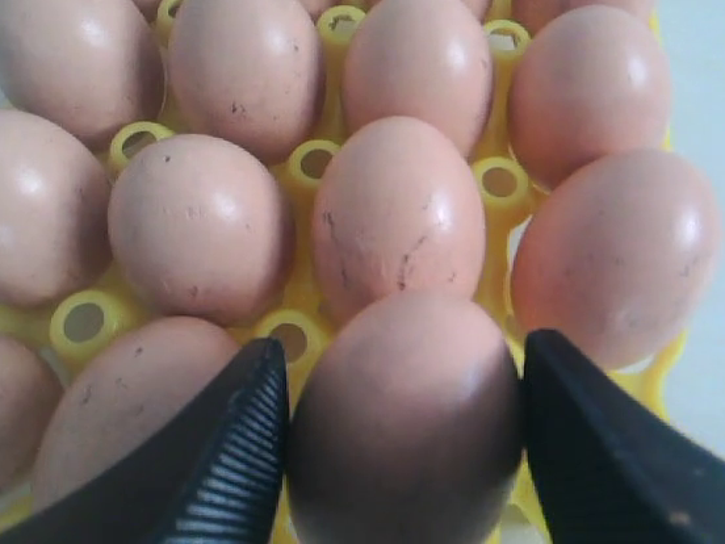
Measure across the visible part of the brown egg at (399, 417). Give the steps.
Physical span ≈ 3.7 cm
Opposite edges: (294, 417), (520, 417)
Span in pixels = 520 - 294 = 226 px
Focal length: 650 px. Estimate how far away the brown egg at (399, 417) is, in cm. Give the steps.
Depth = focal length · physical span / span in pixels = 650 · 3.7 / 226 = 10.6 cm
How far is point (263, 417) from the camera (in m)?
0.101
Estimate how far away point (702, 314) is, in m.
0.203
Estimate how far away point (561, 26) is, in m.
0.164
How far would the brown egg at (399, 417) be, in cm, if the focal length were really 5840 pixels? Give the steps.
Depth = focal length · physical span / span in pixels = 5840 · 3.7 / 226 = 95.6 cm
